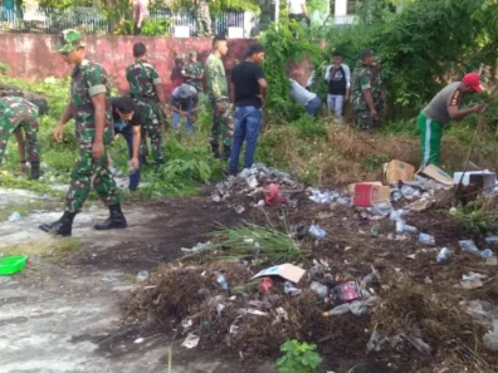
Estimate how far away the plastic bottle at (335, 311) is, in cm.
426.0
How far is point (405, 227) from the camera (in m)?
5.924
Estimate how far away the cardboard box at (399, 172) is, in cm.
786.3
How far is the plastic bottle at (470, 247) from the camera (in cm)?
548.4
